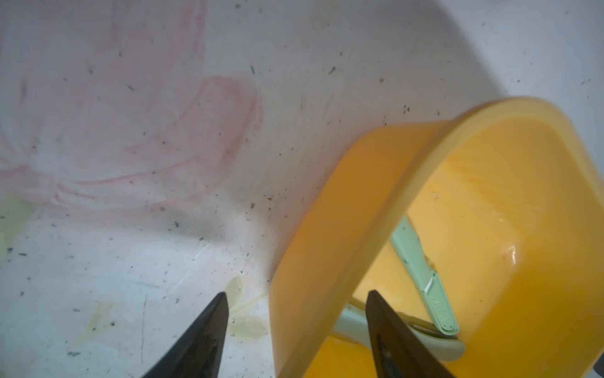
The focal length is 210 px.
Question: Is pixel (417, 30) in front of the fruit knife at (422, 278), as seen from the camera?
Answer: yes

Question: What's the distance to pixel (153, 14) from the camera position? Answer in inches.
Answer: 3.3 in

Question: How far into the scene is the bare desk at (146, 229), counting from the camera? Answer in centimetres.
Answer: 10.4 cm

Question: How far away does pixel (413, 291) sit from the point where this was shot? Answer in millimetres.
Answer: 172 mm

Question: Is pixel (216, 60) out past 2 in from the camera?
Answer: yes

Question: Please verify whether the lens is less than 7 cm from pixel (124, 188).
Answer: no

